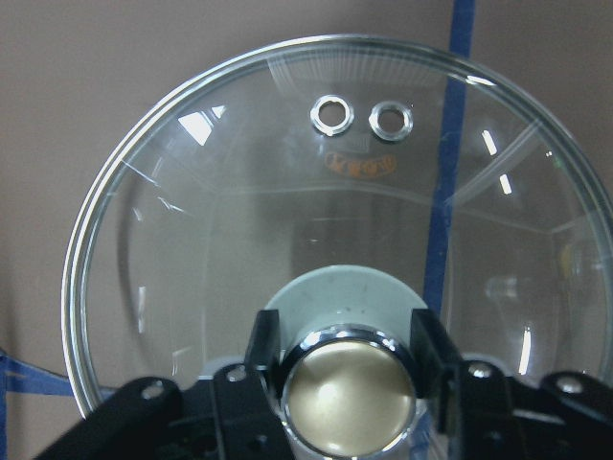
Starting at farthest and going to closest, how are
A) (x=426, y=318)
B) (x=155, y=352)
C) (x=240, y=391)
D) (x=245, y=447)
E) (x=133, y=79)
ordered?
(x=155, y=352) → (x=133, y=79) → (x=426, y=318) → (x=240, y=391) → (x=245, y=447)

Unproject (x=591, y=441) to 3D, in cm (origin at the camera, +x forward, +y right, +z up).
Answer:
(9.4, 5.9, -4.5)

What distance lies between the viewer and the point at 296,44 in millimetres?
191

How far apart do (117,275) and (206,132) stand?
0.281 feet

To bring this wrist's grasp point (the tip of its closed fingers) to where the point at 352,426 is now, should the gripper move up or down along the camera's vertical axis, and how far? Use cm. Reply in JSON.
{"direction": "down", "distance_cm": 2.0}

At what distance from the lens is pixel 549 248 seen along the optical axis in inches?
8.57

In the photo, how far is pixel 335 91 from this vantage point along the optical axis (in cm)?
20.7

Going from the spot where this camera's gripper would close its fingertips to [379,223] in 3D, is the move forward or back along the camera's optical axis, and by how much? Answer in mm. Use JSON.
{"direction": "forward", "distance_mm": 59}

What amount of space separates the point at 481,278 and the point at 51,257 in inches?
8.50

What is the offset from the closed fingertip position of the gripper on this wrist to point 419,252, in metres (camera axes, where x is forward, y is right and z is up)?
(0.060, 0.040, 0.027)

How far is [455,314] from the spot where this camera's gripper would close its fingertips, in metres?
0.09

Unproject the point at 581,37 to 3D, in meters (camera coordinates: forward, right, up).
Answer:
(0.203, 0.122, 0.087)

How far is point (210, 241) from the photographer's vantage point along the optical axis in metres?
0.23

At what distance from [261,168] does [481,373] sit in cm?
14.6

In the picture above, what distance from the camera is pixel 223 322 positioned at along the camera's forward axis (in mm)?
231

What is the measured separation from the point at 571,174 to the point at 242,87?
15.2 cm

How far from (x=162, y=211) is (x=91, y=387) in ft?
0.29

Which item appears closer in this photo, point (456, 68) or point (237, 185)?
point (456, 68)

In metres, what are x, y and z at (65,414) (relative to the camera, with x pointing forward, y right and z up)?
(0.243, -0.136, -0.101)

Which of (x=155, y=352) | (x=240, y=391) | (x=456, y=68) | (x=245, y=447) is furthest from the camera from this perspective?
(x=155, y=352)

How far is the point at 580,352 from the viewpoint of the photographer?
0.723ft

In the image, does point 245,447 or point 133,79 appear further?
point 133,79

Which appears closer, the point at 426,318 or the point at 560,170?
the point at 426,318

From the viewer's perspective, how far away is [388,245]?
219 mm

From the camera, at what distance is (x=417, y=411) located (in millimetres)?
133

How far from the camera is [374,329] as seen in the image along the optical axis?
136mm

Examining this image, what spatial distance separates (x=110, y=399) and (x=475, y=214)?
0.18m
